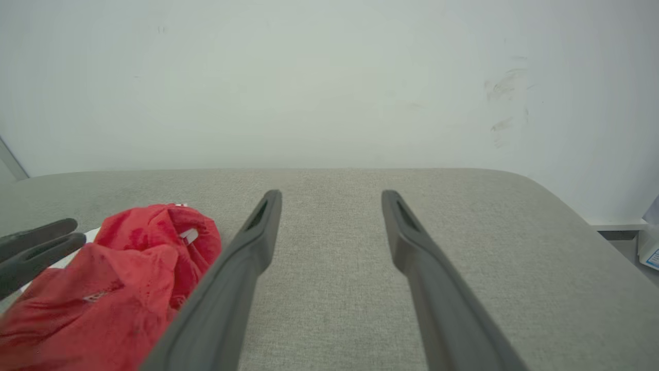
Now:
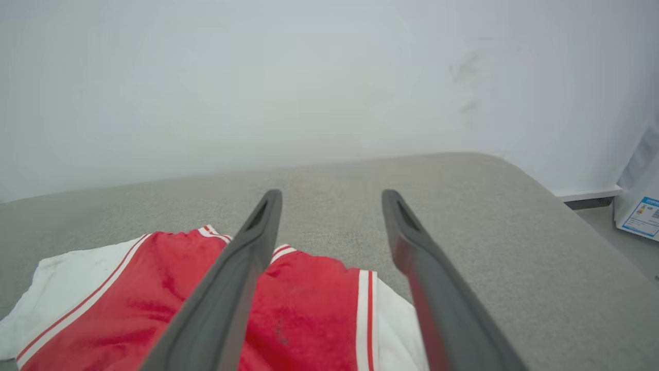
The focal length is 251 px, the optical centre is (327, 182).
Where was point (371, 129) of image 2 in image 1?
[398, 139]
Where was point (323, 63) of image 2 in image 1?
[358, 70]
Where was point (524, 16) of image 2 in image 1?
[563, 41]
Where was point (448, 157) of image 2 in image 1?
[478, 173]
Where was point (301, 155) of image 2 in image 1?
[326, 158]
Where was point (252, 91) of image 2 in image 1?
[286, 92]
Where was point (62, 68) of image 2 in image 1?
[108, 54]
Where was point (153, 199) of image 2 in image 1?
[185, 185]
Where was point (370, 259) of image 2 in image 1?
hidden
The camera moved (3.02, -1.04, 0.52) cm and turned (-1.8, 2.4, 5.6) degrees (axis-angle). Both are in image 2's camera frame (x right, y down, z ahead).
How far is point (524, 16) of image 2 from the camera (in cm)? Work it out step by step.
Same point in image 1: (563, 41)
Lens distortion: too large to triangulate
Depth by eye ~ 48.5 cm
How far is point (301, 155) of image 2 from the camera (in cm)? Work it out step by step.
Same point in image 1: (326, 158)
Lens distortion: small
Corrected for the turn = (326, 158) rotated by (1.8, -2.4, -5.6) degrees = (313, 151)
Disparity in x = 313 - 301 = 12 px
Pixels from centre = 313 - 327 = -14 px
Depth = (focal length * move right - pixels from centre * move ahead) / disparity = (251 * 3.02 - (-14) * 0.52) / 12 = (758.02 - (-7.28)) / 12 = 765.3 / 12 = 63.8 cm
